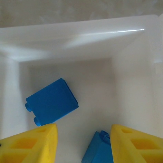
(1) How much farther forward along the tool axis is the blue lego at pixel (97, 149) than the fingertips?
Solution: 0.018 m
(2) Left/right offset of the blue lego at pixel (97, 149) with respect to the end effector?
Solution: Right by 0.013 m
